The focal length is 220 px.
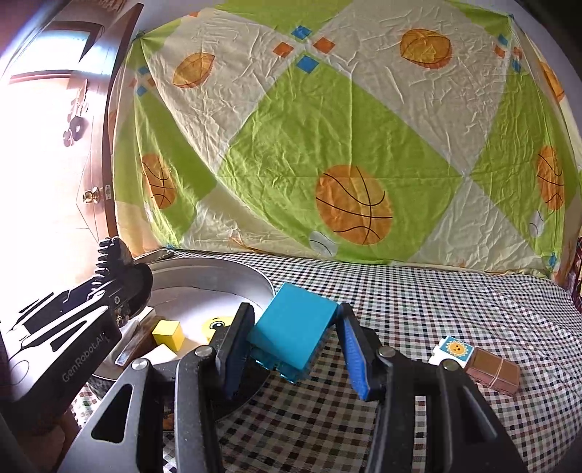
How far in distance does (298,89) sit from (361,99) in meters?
0.127

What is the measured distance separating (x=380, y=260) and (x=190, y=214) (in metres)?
0.479

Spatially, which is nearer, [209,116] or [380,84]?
[380,84]

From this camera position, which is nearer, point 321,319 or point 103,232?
point 321,319

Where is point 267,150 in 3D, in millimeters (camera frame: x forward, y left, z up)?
(427, 53, 206)

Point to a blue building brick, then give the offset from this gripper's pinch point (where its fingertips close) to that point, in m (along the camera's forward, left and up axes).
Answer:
[295,337], offset (-0.033, 0.000, -0.003)

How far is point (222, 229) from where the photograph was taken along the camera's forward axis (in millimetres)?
533

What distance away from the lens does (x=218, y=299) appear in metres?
0.327

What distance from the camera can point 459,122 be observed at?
0.299 metres

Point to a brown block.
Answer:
(494, 373)

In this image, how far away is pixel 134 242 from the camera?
61.9cm

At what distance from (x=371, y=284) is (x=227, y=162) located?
395 mm

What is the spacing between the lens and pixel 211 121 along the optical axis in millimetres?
430

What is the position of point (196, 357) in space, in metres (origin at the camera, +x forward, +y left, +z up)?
(0.070, 0.036, -0.039)

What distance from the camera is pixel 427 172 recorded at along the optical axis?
14.02 inches

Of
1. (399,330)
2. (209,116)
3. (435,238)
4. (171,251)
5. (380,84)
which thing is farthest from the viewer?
(171,251)

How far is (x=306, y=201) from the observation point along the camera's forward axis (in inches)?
17.36

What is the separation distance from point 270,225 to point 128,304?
39.3cm

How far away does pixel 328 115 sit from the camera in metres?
0.372
